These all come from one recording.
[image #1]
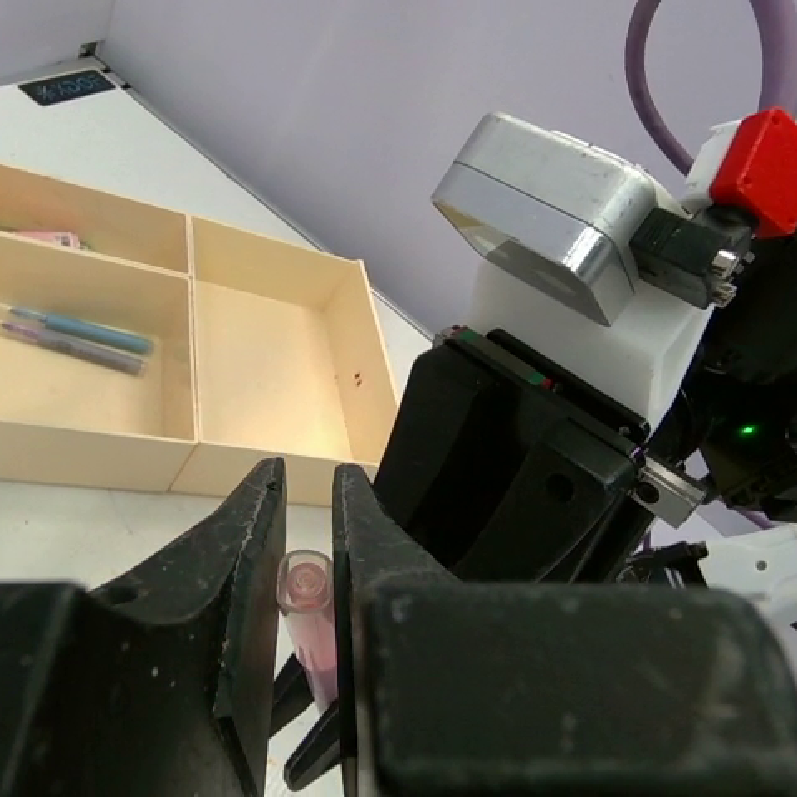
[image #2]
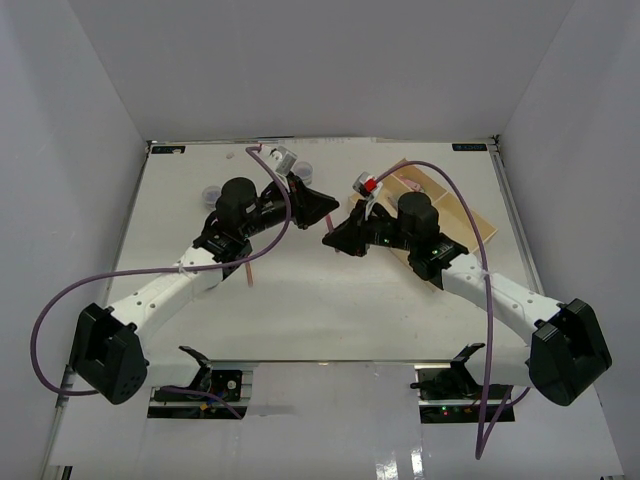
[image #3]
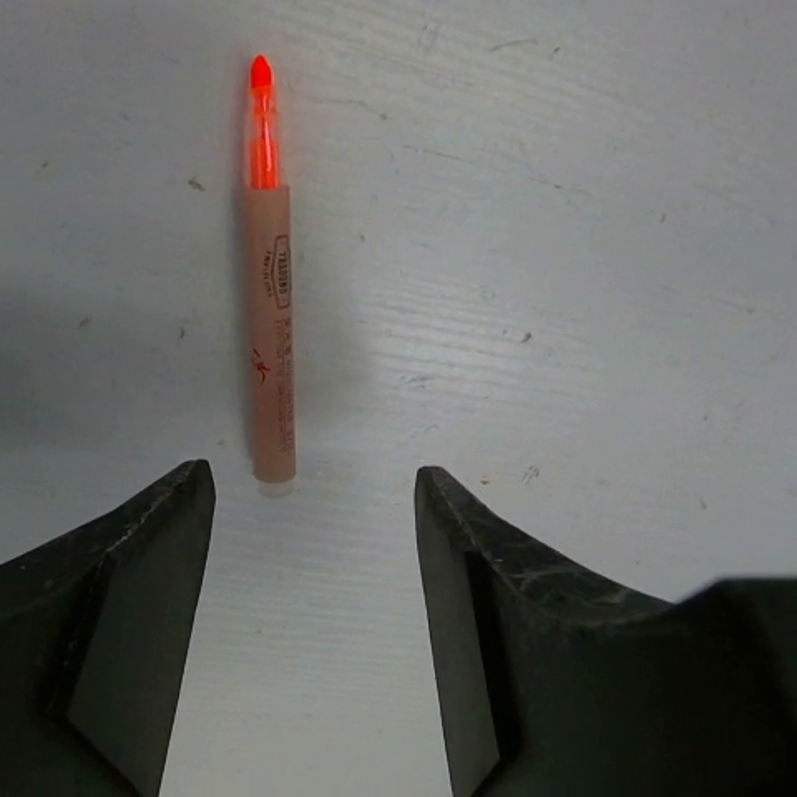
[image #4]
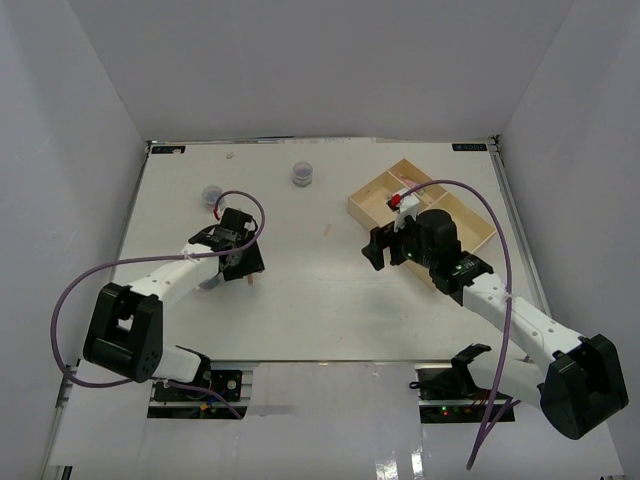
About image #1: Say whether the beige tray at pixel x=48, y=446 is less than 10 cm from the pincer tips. nope
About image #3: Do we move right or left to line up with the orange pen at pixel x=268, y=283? left
